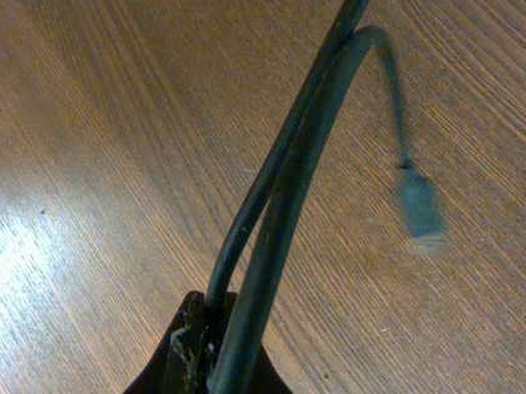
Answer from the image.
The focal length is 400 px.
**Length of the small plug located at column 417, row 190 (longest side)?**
0.047m.

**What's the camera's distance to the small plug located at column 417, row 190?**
0.214m.

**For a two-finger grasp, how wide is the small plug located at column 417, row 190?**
0.017m.

